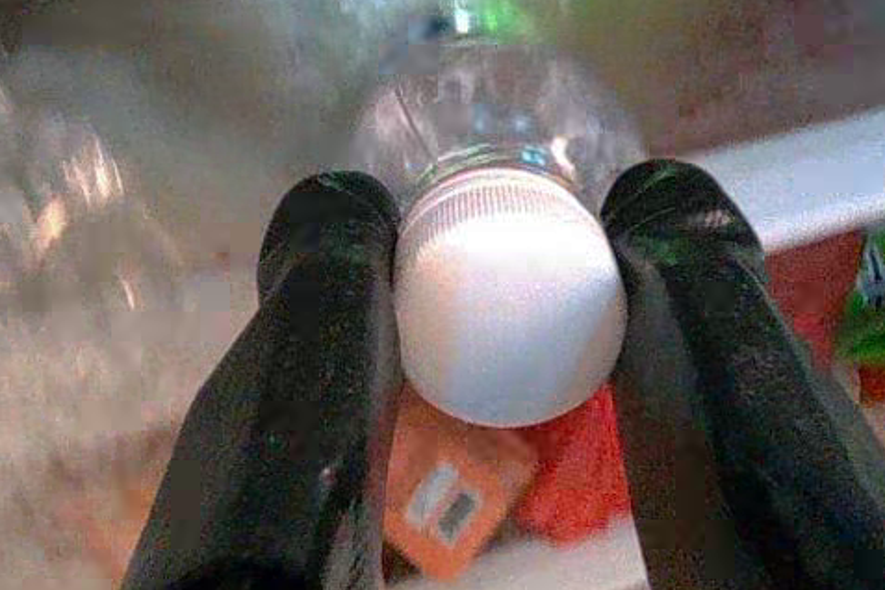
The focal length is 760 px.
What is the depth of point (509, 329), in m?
0.08
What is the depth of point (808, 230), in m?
0.19
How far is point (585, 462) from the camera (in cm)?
31.5
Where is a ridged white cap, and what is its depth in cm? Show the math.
Position in the image: (509, 290)
Edges: (511, 169), (511, 425)
Size in pixels = 425 − 169 = 256 px
Physical size ≈ 3.0 cm
Depth = focal length × physical size / size in pixels = 760 × 3.0 / 256 = 8.9 cm
